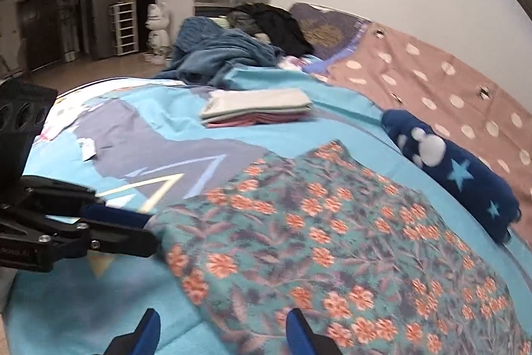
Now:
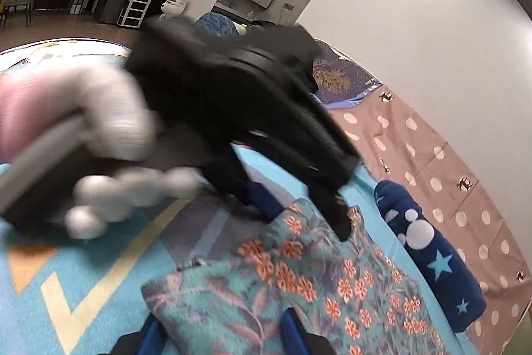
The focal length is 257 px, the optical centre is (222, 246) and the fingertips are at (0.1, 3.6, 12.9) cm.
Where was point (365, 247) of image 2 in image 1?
[343, 171]
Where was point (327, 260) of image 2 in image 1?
[287, 187]
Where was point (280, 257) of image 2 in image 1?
[234, 191]
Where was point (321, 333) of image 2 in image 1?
[278, 238]
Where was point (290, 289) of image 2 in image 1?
[246, 208]
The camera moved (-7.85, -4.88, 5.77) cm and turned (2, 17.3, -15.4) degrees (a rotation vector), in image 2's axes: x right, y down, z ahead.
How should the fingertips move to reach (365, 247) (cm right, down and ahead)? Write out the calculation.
Same point in image 1: (343, 171)
Lens distortion: large, but it mostly cancels out here
With the camera's turn undone = (343, 171) rotated by (-2, -17.3, 15.4) degrees = (270, 209)
Shift in x = 270 - 365 = -95 px
Pixels from centre = 270 - 222 = 48 px
Depth = (focal length * move right - pixels from centre * move ahead) / shift = (257 * (-7.85) - 48 * 5.77) / (-95) = (-2017.45 - 276.96) / (-95) = -2294.41 / (-95) = 24.2 cm
Right of the camera ≈ 15.3 cm
Down from the camera ≈ 0.2 cm
From the fingertips = (right, down, depth) - fingertips = (15.3, 0.2, 24.2) - (0.1, 3.6, 12.9) = (15.2, -3.4, 11.3) cm
Between the fingers? no
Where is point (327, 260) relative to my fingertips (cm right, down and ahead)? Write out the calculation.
Same point in image 1: (287, 187)
Lens distortion: small
With the camera's turn undone = (287, 187) rotated by (-2, -17.3, 15.4) degrees = (220, 207)
Shift in x = 220 - 327 = -107 px
Pixels from centre = 220 - 222 = -2 px
Depth = (focal length * move right - pixels from centre * move ahead) / shift = (257 * (-7.85) - (-2) * 5.77) / (-107) = (-2017.45 - (-11.54)) / (-107) = -2005.91 / (-107) = 18.7 cm
Right of the camera ≈ 8.2 cm
Down from the camera ≈ 1.1 cm
From the fingertips = (right, down, depth) - fingertips = (8.2, 1.1, 18.7) - (0.1, 3.6, 12.9) = (8.1, -2.5, 5.8) cm
Between the fingers? no
